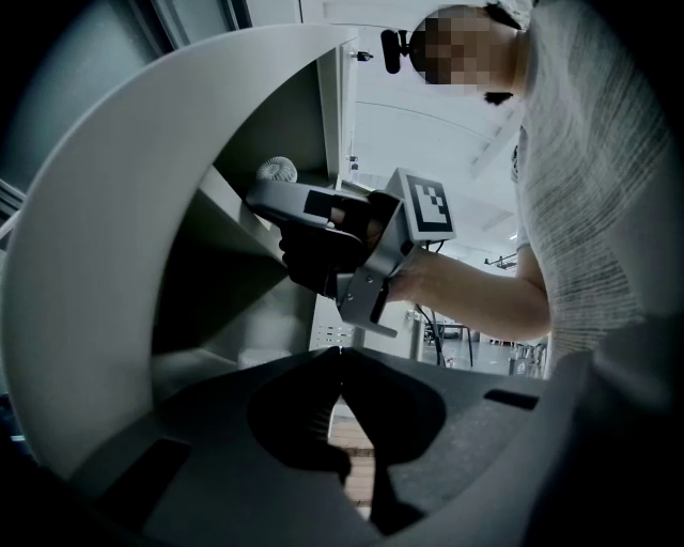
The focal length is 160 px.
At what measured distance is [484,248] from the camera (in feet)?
9.405

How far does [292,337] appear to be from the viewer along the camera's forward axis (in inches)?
10.69

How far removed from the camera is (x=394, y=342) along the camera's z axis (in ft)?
1.083

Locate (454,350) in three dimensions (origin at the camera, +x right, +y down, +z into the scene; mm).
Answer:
(2256, 1587, 2690)

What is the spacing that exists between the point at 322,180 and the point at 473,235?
135.62 inches

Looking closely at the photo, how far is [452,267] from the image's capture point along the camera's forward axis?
15.1cm

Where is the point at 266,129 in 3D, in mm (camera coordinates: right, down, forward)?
(-148, -277, 235)

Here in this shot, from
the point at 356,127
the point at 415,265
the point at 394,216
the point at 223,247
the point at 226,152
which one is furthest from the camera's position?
the point at 356,127

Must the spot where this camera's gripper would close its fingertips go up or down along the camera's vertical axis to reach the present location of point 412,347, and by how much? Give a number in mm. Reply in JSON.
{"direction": "down", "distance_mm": 123}

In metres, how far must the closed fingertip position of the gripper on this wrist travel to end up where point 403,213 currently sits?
0.108

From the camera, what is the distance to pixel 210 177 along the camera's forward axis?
81 millimetres

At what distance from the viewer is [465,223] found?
2.351 meters

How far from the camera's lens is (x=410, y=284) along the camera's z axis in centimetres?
15.2

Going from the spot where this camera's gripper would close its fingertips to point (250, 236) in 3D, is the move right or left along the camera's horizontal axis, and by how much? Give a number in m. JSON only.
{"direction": "left", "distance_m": 0.103}

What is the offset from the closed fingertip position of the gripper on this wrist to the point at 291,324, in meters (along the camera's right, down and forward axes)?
(-0.101, 0.040, 0.166)

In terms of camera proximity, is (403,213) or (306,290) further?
(306,290)

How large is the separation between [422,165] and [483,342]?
153.13 inches

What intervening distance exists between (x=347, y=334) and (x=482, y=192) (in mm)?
2657

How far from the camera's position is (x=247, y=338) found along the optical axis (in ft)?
0.870

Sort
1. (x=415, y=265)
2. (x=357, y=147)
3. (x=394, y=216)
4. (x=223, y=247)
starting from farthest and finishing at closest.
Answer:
(x=357, y=147) → (x=223, y=247) → (x=415, y=265) → (x=394, y=216)

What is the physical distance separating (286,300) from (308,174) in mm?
297

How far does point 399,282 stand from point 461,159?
2225mm

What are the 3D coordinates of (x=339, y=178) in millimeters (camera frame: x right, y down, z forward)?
(-8, -203, 321)

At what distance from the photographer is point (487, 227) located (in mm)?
2266

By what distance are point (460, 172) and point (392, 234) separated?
2.316m
